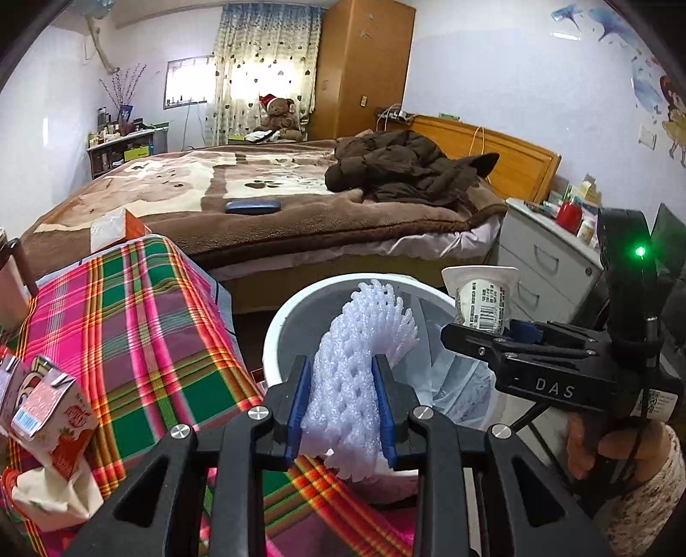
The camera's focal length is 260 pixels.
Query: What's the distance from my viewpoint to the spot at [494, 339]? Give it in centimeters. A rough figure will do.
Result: The depth is 14 centimeters.
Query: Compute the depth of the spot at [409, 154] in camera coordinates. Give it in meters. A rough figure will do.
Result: It's about 0.82 meters away.
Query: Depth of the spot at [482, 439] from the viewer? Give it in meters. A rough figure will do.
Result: I'd estimate 0.07 meters.
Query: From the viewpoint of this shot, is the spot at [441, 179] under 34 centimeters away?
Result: Nope
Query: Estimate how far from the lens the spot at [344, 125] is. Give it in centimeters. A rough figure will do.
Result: Close to 170 centimeters.
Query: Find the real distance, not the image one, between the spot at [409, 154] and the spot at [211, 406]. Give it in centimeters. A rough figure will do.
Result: 94 centimeters or so.
